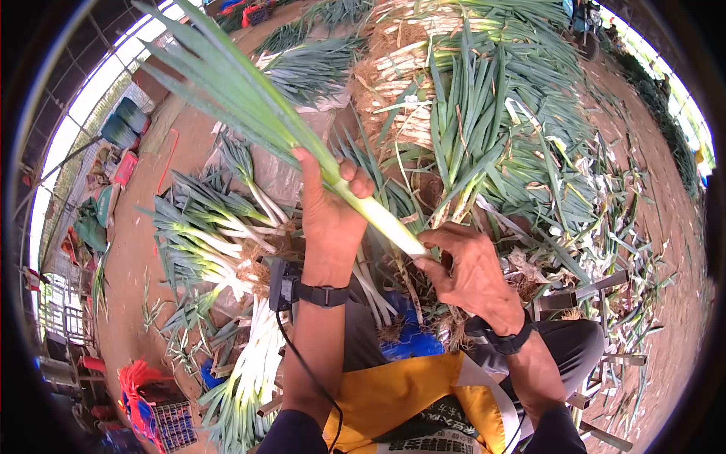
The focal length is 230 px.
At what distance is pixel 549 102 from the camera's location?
1.969 ft

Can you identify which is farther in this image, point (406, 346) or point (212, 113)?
point (406, 346)

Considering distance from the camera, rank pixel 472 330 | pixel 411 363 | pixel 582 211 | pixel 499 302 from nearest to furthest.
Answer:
pixel 499 302 → pixel 472 330 → pixel 411 363 → pixel 582 211

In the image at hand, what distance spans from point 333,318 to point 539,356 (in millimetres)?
283

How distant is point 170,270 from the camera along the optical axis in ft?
2.945

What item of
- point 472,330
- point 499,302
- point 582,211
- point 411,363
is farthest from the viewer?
point 582,211

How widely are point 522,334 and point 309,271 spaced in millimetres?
279

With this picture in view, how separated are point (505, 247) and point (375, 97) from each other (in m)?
0.769

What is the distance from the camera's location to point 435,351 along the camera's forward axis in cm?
63.7

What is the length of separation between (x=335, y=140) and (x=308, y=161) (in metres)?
0.871

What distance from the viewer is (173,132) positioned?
1.456m

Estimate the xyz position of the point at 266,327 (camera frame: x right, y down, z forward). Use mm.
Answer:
(-306, 304, 618)

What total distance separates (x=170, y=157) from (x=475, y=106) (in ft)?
7.208

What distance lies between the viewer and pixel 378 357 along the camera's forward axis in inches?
13.99

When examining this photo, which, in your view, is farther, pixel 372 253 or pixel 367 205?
pixel 372 253

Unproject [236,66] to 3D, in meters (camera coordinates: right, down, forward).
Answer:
(-0.147, -0.182, 0.185)

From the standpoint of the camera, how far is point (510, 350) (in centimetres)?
22.7

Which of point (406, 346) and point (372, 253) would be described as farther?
point (372, 253)

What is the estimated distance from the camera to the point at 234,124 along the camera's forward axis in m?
0.250

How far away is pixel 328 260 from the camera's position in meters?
0.262

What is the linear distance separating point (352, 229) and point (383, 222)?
0.134ft

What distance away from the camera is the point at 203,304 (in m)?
0.820

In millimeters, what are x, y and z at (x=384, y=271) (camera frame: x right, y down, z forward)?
(63, 155, 819)
